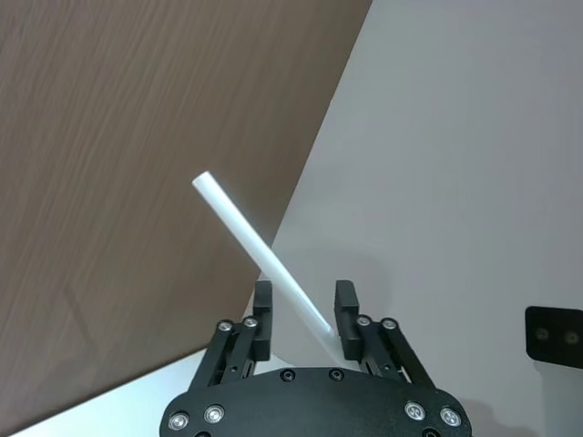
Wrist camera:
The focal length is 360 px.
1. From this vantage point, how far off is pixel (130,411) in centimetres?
Maybe 42.0cm.
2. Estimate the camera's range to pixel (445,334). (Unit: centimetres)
Depth: 54.0cm.
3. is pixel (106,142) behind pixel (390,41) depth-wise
nope
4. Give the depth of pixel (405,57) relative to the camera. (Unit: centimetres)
Around 55.2cm.
